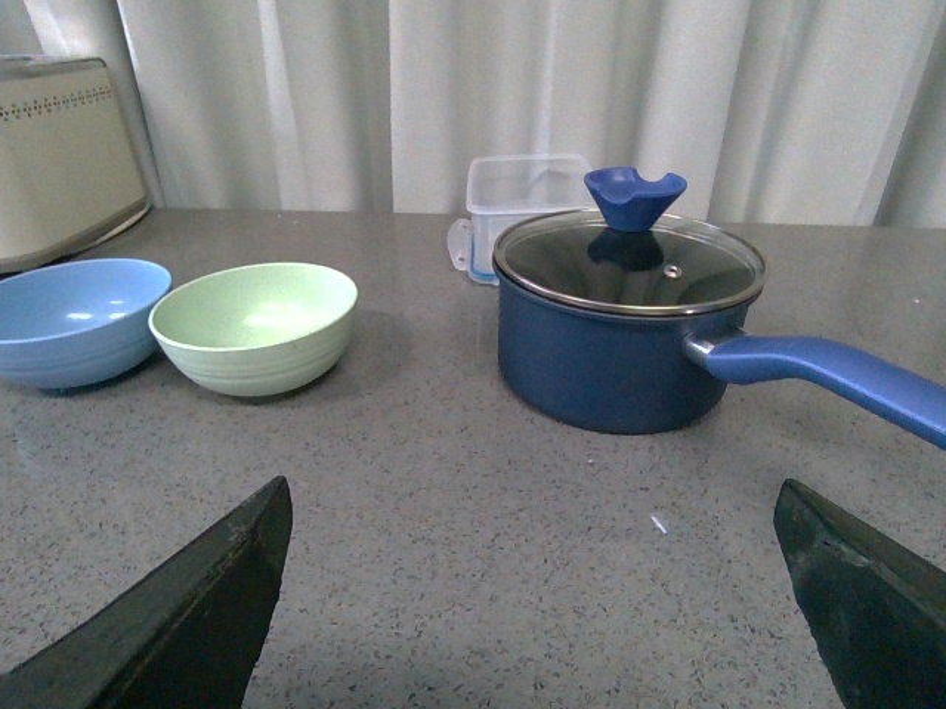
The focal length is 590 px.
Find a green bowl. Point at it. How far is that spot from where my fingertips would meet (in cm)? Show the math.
Where the fingertips would meet: pixel (520, 493), depth ≈ 10.0 cm
Green bowl: pixel (247, 331), depth ≈ 44.7 cm
Ahead = object depth − fingertip depth = 44.7 − 10.0 = 34.7 cm
Right of the fingertips ≈ -18.0 cm
Down from the fingertips ≈ -4.5 cm
Total distance = √(ahead² + right² + down²) = √(34.7² + (-18.0)² + (-4.5)²) = 39.3 cm
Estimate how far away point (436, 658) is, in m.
0.237
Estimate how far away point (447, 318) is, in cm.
49.8
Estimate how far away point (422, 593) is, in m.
0.263
